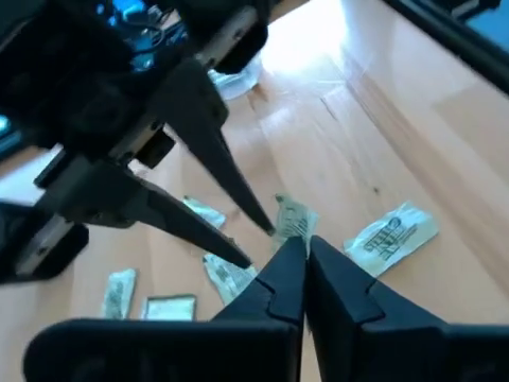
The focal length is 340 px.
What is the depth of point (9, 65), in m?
0.111
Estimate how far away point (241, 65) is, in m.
0.201
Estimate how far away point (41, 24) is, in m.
0.111
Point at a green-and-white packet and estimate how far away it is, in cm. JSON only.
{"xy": [391, 238], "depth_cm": 24.0}
